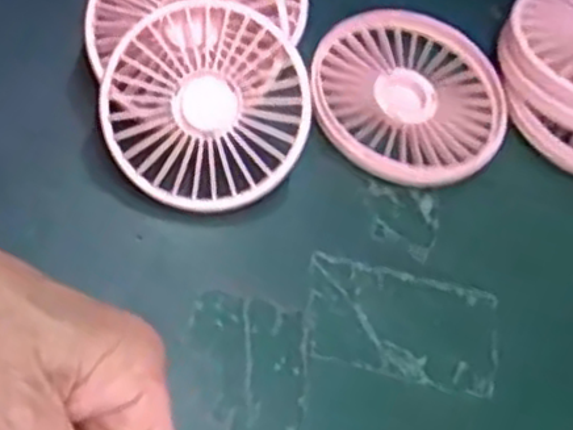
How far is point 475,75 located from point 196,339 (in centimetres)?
18.6

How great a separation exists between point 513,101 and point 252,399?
18.7 centimetres

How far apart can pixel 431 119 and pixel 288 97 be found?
8.1 centimetres

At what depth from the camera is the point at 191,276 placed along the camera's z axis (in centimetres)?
36.3

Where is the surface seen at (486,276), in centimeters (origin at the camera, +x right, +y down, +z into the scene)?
(8.1, 2.4, 39.9)

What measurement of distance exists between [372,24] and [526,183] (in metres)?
0.100

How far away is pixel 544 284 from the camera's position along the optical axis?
0.403m

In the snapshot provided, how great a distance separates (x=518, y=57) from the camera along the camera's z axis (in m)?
0.414

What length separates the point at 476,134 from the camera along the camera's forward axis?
41.6 centimetres

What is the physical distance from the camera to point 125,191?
1.218ft

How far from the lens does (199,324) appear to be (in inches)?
14.08

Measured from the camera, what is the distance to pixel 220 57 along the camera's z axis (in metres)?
0.372

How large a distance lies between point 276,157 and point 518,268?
11.5 centimetres

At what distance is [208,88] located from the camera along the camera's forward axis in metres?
0.357

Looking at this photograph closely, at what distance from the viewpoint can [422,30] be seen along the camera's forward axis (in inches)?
17.09

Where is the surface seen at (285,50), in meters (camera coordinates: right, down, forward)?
(-0.001, -0.069, 0.367)

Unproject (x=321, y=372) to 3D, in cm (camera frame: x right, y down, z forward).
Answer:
(1.1, 6.1, 36.1)
